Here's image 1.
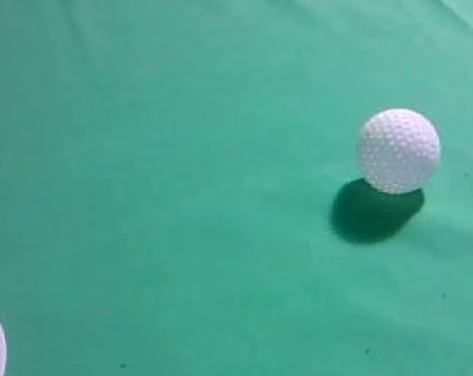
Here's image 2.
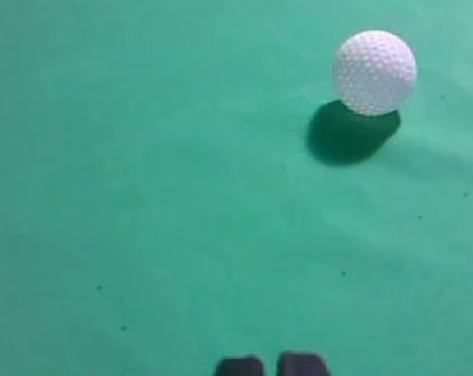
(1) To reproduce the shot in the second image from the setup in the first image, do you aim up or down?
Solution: Down
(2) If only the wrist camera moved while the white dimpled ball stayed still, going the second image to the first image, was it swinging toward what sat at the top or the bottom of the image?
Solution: The top
